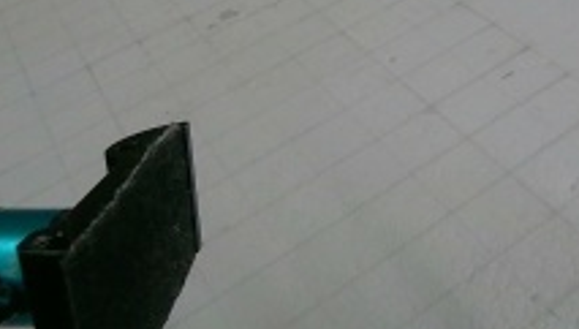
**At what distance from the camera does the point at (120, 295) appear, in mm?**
Around 77 millimetres.

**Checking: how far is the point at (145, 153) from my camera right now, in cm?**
Around 8.7 centimetres.

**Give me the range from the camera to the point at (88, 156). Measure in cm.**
Around 22.6 centimetres.

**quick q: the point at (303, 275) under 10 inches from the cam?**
Yes.

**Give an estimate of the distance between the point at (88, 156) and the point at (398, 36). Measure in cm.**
Around 12.7 centimetres.

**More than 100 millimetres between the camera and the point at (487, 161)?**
Yes.

